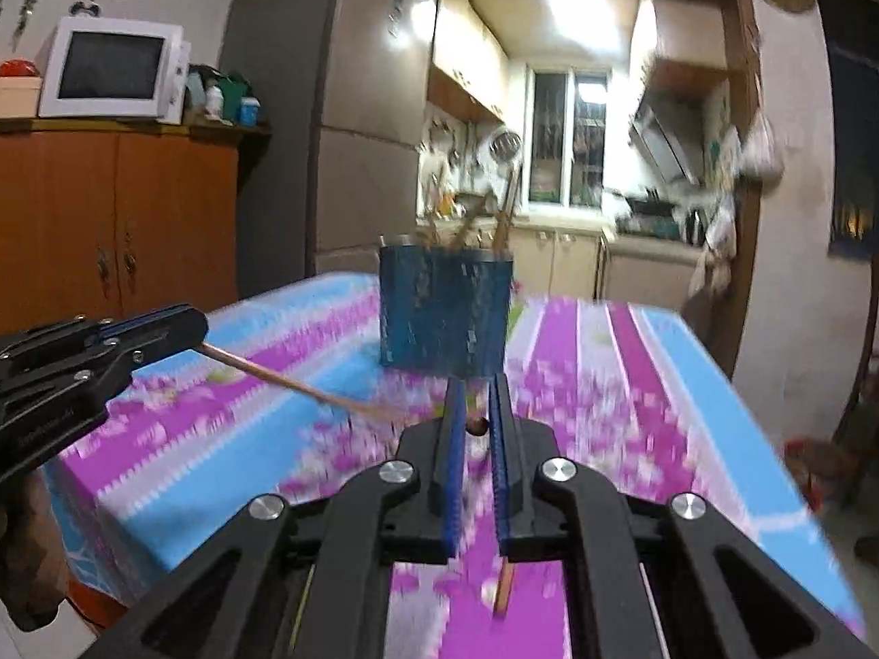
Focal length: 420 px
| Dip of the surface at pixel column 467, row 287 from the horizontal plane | 88 degrees |
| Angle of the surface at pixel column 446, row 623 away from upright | 90 degrees |
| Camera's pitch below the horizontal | 19 degrees |
